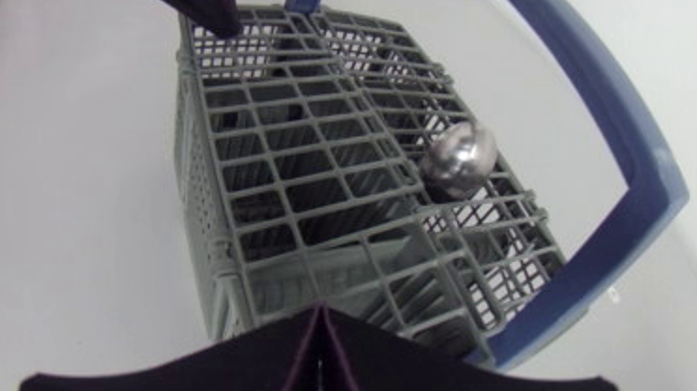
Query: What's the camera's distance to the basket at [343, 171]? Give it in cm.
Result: 15.1 centimeters
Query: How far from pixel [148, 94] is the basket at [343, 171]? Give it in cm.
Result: 25.0 centimeters
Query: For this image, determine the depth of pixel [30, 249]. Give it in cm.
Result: 20.9 centimeters
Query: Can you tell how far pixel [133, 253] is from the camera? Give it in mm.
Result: 236 millimeters
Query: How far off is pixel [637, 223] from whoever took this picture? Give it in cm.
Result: 7.6 centimeters
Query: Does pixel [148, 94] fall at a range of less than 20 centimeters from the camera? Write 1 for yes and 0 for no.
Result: 0
